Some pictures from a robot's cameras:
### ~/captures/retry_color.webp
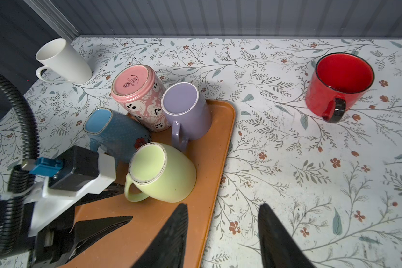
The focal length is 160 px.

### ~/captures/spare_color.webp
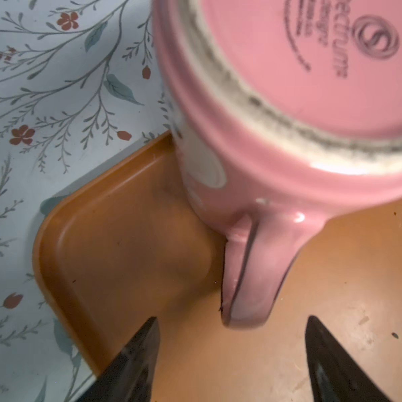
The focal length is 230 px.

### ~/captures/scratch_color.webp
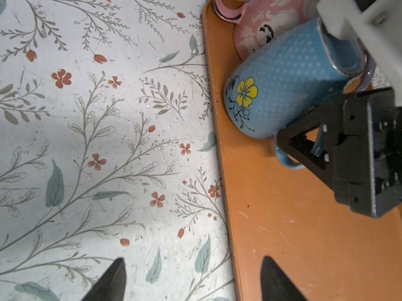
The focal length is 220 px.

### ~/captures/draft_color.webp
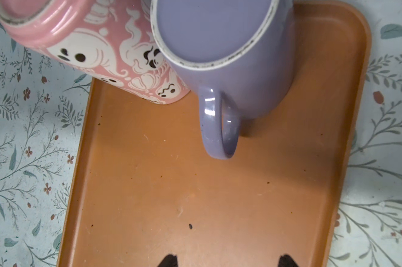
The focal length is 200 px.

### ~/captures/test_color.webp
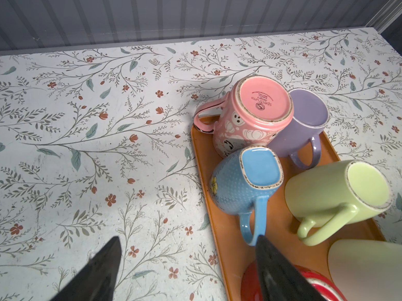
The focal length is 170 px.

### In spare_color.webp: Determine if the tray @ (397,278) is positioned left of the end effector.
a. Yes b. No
b.

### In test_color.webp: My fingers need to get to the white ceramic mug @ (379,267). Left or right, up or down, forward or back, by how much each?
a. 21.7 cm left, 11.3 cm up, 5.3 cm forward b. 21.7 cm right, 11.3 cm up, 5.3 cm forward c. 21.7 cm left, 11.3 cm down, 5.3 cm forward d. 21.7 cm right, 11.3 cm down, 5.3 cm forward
d.

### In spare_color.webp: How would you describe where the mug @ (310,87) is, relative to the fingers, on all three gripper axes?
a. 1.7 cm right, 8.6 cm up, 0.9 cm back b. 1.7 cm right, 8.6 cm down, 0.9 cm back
a.

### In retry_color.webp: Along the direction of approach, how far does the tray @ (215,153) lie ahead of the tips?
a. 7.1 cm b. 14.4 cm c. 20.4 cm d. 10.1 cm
c.

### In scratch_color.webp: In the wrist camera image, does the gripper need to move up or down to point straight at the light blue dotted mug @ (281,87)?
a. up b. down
a.

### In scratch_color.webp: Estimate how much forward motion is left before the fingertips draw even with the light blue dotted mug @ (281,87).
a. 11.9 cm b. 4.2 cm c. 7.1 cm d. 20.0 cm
a.

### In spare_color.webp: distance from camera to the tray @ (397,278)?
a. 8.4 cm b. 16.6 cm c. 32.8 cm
b.

